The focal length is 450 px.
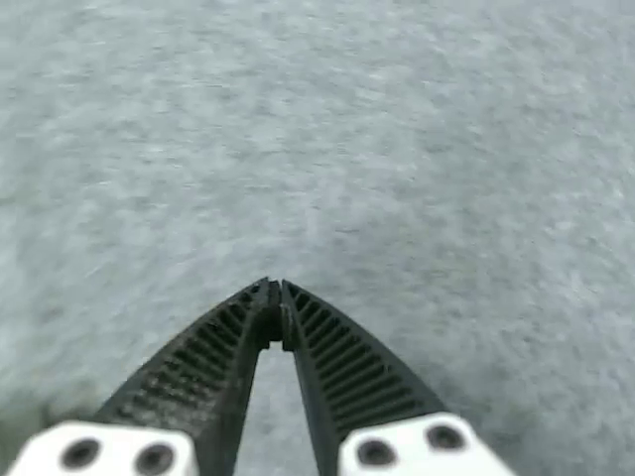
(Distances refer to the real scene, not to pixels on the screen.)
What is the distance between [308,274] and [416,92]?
114mm

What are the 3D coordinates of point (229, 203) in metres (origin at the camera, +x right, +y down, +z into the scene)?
(-0.037, -0.013, 0.204)

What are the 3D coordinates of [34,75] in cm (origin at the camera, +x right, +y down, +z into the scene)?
(-13.6, -7.6, 22.0)

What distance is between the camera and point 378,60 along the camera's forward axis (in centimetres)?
24.0

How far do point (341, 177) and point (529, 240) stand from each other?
91 mm

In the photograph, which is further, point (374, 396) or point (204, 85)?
point (204, 85)

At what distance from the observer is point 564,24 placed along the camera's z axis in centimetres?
25.6

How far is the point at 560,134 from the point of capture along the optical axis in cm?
22.9

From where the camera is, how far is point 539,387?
18.2 centimetres

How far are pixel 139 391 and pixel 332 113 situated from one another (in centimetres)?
17.1

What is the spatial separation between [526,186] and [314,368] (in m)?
0.166

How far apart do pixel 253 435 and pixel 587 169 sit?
198mm

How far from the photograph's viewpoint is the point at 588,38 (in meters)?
0.253

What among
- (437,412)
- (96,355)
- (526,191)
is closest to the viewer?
(437,412)

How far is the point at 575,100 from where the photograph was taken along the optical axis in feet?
0.778

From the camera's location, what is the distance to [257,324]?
11.6cm

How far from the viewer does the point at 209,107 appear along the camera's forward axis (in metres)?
0.222

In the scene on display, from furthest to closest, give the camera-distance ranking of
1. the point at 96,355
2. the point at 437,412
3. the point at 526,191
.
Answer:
the point at 526,191, the point at 96,355, the point at 437,412

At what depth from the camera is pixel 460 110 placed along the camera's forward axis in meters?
0.232

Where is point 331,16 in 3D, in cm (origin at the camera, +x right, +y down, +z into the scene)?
(1.1, -11.8, 24.8)

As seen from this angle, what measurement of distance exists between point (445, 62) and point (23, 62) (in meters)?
0.215

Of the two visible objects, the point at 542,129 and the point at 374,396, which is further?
the point at 542,129
